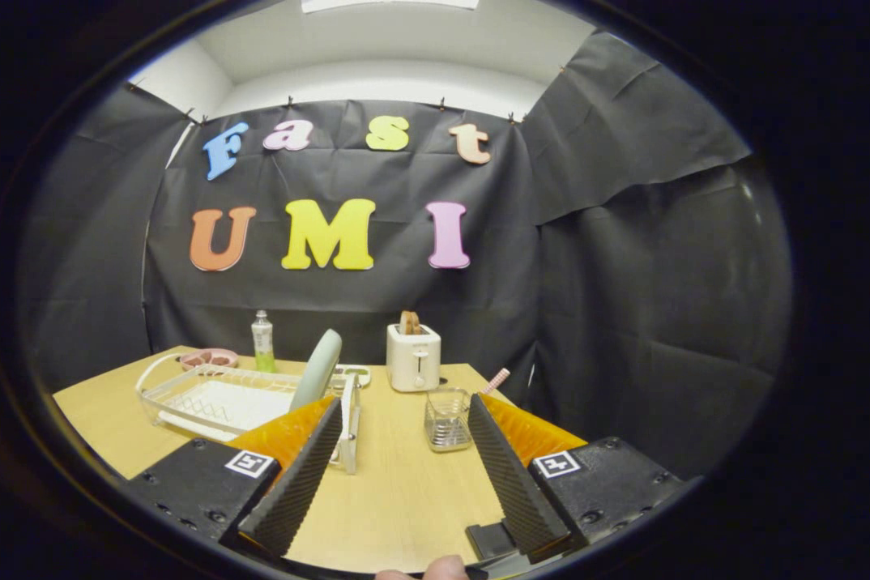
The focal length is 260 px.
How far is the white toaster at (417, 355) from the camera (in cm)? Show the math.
True size ~ 13.9 cm
Opposite edges: (386, 355), (441, 356)
Size in pixels = sqrt((441 - 386)**2 + (356 - 355)**2) = 55 px
Distance = focal length * true size / size in pixels = 260 * 13.9 / 55 = 65.7 cm
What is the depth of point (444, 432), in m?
0.367
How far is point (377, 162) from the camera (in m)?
0.955
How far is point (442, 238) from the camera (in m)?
1.008
